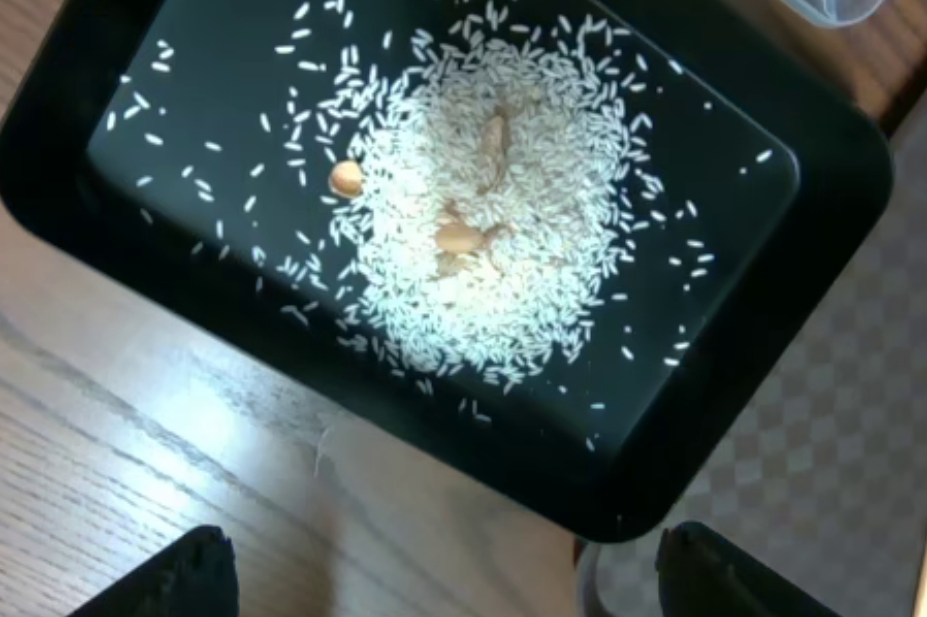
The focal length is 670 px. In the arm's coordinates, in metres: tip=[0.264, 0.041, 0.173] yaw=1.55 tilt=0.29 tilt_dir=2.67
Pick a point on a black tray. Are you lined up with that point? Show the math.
Black tray: pixel (793, 207)
Spot straight below the gripper: (382, 317)
Gap right in the picture ≈ 0.172 m
Gap up in the picture ≈ 0.047 m
Picture right, in the arm's axes = (cos(yaw), sin(yaw)) = (cos(1.55), sin(1.55)) = (0.021, 1.000)
Picture up, in the arm's axes = (-sin(yaw), cos(yaw)) = (-1.000, 0.021)
Move = gap right · picture right + gap up · picture up = 0.172 · (0.021, 1.000) + 0.047 · (-1.000, 0.021) = (-0.043, 0.173) m
Goal = tip + move = (0.264, 0.041) + (-0.043, 0.173) = (0.221, 0.214) m
Distance to move = √((-0.043)² + 0.173²) = 0.178 m
Lined up (within 0.02 m)? 0.178 ≥ 0.02, so no
